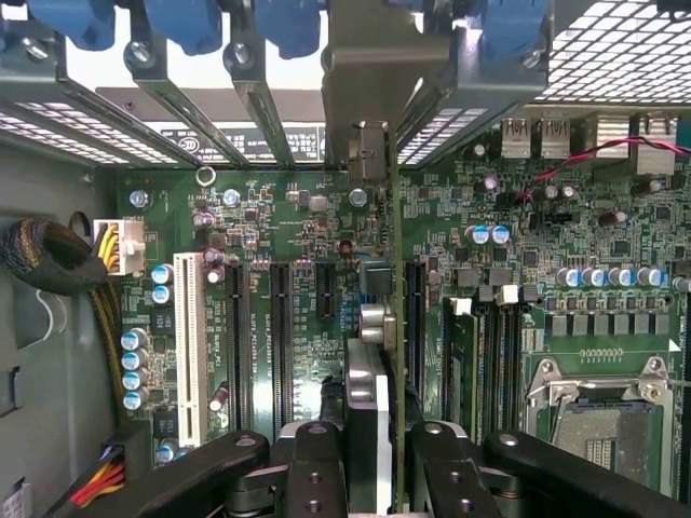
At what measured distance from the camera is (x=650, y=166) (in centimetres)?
17.5

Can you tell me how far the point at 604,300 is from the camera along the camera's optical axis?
0.206 meters

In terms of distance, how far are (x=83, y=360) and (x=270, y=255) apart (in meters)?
0.090

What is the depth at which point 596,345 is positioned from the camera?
0.207 metres

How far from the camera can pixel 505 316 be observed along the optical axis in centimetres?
20.2

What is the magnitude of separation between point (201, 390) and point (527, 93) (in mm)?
171

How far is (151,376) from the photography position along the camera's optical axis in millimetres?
195

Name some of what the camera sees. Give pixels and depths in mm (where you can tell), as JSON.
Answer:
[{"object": "gpu", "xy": [396, 280]}, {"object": "motherboard", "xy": [303, 237], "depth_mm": 198}]

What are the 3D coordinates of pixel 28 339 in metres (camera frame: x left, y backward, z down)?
(0.110, -0.146, 0.026)

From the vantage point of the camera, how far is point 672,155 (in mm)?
175

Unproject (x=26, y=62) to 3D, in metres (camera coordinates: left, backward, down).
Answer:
(0.064, -0.084, -0.041)

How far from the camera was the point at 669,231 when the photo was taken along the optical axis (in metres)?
0.207

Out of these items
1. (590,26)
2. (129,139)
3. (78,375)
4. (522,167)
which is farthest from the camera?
(522,167)

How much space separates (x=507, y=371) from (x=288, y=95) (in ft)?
0.549

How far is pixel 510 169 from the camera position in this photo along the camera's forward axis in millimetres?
199

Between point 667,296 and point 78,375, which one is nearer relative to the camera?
point 78,375

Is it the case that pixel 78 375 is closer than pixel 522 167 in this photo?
Yes
